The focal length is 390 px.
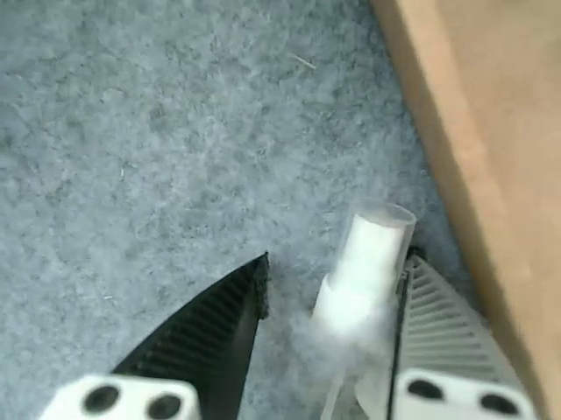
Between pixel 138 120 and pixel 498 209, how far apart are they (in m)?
0.10

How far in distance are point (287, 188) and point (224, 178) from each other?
0.02 metres

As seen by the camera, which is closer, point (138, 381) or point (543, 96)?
point (138, 381)

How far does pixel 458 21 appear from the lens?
98mm

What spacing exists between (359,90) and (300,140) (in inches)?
0.82

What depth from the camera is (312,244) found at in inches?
4.80

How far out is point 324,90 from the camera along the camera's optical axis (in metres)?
0.11

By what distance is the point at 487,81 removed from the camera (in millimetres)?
102

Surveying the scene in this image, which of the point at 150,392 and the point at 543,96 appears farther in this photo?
the point at 543,96

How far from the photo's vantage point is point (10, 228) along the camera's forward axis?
13.2 cm

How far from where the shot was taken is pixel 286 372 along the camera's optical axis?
0.14 metres

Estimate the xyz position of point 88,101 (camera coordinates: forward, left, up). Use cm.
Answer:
(11.6, 5.6, 3.1)

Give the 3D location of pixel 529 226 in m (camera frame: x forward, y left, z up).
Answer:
(0.111, -0.070, -0.005)

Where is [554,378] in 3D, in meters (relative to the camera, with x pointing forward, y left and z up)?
(0.081, -0.056, -0.035)

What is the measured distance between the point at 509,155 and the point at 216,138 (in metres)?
0.08

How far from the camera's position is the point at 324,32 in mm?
104

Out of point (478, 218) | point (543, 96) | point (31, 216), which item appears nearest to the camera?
point (478, 218)

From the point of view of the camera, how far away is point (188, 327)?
0.10 metres

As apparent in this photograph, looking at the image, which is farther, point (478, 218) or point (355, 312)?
point (355, 312)

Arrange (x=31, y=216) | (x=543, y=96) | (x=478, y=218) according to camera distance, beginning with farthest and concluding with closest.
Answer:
(x=31, y=216)
(x=543, y=96)
(x=478, y=218)

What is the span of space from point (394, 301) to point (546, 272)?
0.158 ft

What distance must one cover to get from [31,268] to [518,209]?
6.08 inches

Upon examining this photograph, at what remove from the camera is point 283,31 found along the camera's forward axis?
4.12 inches
